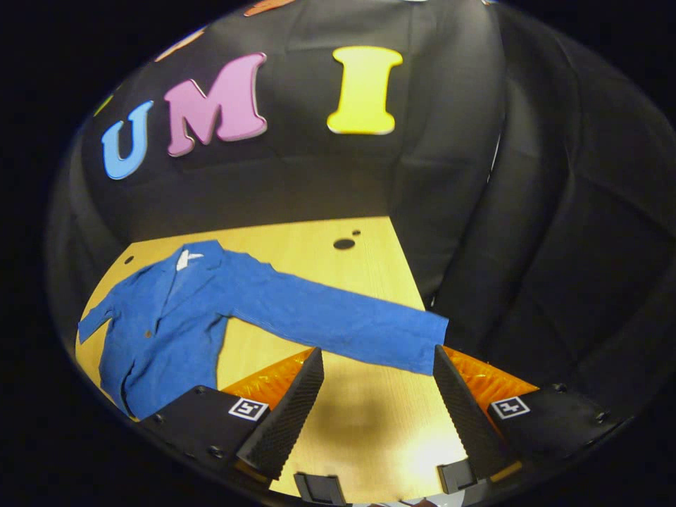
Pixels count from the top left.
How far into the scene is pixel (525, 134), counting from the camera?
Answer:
around 34.1 cm
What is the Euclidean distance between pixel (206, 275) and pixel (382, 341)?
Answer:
around 42.3 cm
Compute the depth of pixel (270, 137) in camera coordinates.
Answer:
around 48.7 cm
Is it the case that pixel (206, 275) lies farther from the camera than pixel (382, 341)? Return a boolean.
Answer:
true
